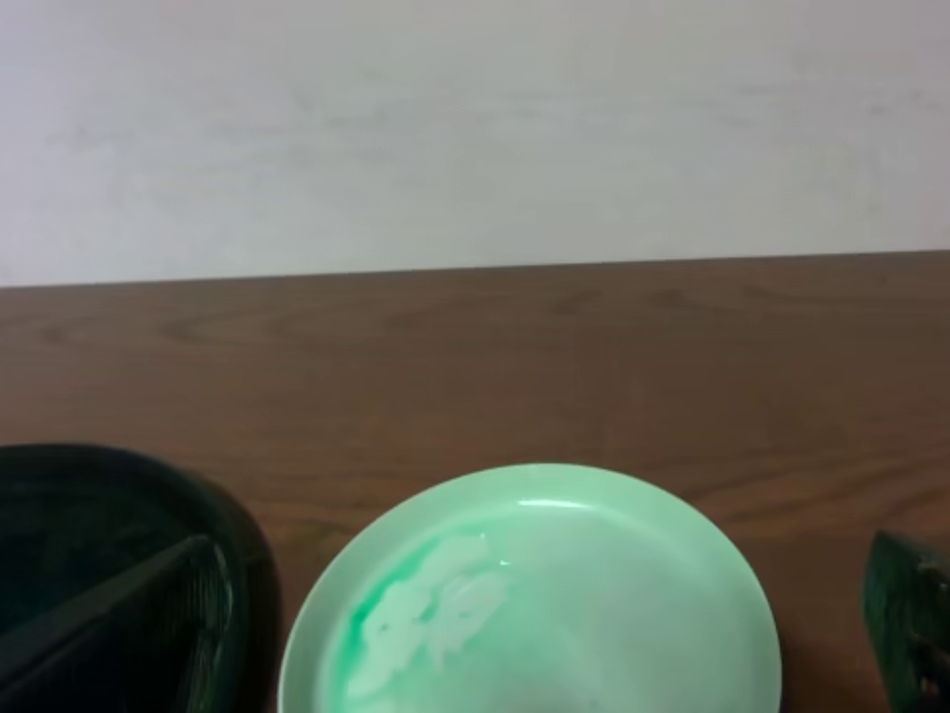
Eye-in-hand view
Q: Alignment to the smeared turquoise plate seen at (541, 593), two components please: lateral and vertical.
A: right by 0.3cm and down by 14.2cm
